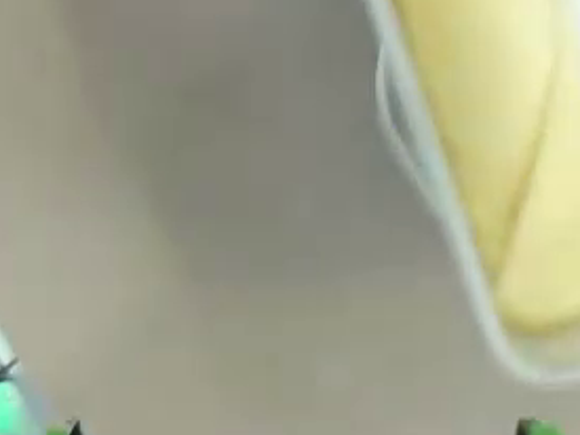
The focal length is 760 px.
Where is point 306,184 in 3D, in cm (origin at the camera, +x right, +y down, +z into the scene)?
(0.9, -1.8, 42.9)

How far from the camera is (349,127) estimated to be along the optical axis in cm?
41.5

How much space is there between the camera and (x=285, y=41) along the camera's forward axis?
40.1 cm

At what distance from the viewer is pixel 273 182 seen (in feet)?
1.411

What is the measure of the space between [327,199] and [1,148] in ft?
0.647

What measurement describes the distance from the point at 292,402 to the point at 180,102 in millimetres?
204

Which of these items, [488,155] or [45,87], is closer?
[488,155]

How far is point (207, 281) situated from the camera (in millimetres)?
456

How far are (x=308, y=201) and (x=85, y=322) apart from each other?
0.543ft

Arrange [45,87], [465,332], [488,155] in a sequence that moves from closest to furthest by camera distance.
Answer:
1. [488,155]
2. [45,87]
3. [465,332]

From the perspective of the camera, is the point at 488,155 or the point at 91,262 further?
the point at 91,262

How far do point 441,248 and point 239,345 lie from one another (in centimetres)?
13.9

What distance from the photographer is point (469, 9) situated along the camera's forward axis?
11.50 inches

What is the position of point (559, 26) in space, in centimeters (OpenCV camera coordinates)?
(11.4, -8.1, 30.2)

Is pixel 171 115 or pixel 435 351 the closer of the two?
pixel 171 115

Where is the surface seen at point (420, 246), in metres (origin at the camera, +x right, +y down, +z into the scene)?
(0.075, 0.016, 0.436)

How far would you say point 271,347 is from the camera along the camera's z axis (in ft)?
1.537

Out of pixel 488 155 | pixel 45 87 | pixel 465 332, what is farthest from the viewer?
pixel 465 332

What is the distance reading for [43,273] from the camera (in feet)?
1.520

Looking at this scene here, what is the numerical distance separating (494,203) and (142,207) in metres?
0.213

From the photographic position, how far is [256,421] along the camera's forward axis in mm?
490

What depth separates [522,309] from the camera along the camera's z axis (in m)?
0.330

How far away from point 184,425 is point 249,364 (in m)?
0.069
